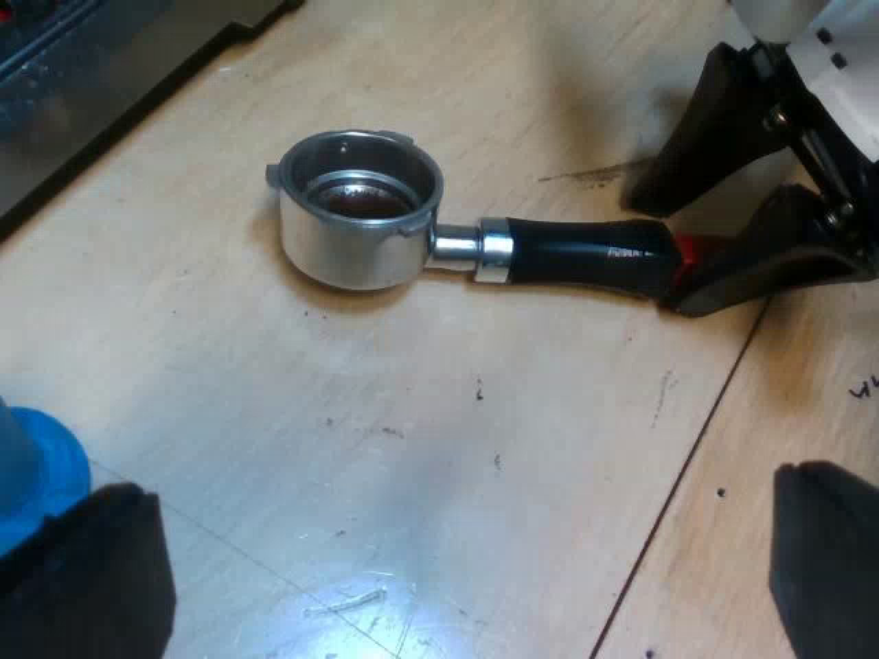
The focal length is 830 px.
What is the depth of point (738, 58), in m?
0.320
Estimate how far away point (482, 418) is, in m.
0.315
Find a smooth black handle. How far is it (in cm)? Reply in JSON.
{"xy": [629, 257], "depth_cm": 33.3}
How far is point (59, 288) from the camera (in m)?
0.301
